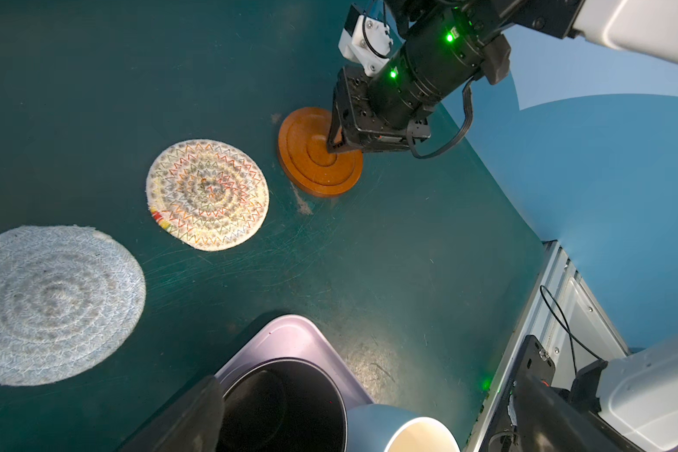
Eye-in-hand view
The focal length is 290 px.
sideways alignment to the grey coaster seen at (50, 286) = left: 22.6 cm
forward distance from the jaw tips along the gripper's axis to the grey coaster seen at (50, 286) = 10.9 cm
